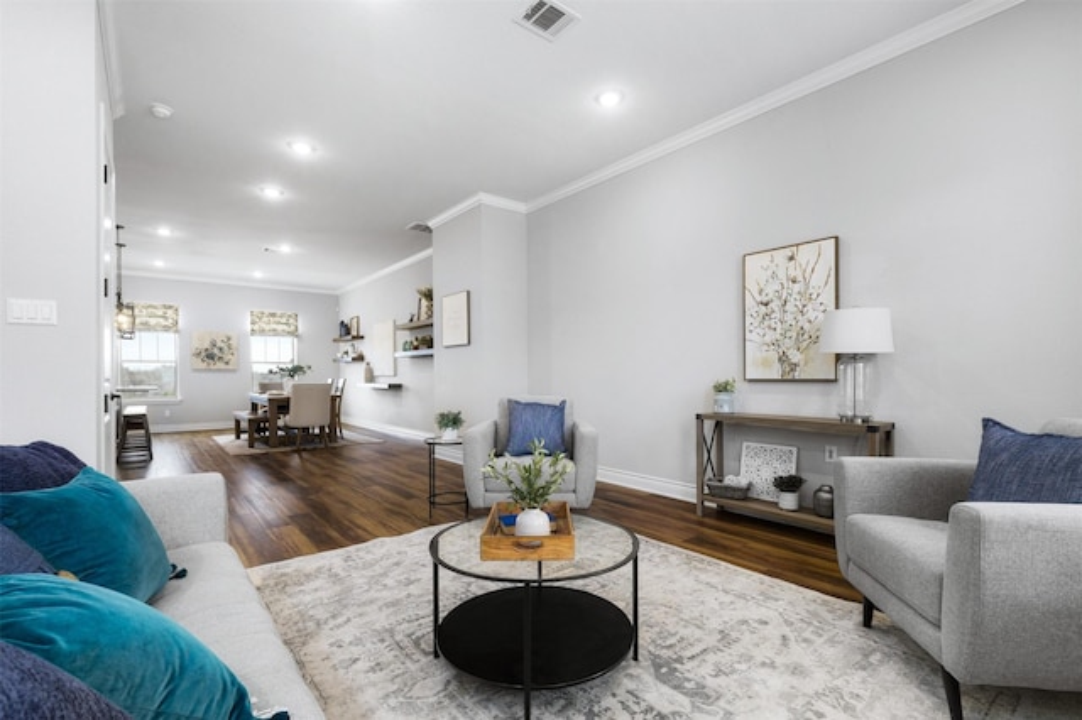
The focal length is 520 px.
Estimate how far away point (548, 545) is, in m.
1.698
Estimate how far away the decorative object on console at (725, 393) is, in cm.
360.9
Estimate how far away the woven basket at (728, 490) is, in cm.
349.7
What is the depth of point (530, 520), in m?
1.792
